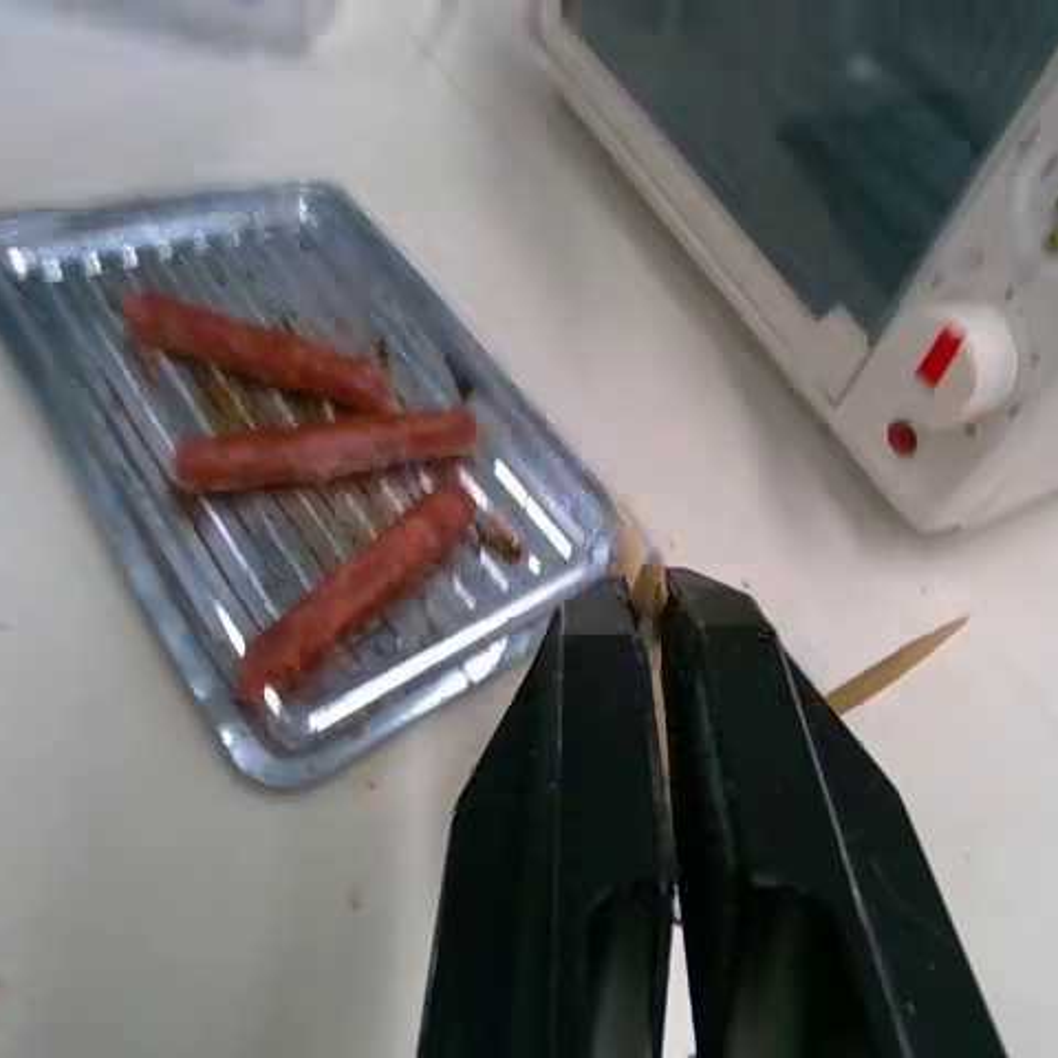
**Is the statement that the reddish-brown sausage outsizes the tray at [292, 254] in real life untrue?
A) yes
B) no**
A)

**Suppose the right arm holds the tray at [292, 254] and the left arm holds the reddish-brown sausage, each across its width. Which arm has its fingers farther apart, right arm or left arm?
A) right arm
B) left arm**
A)

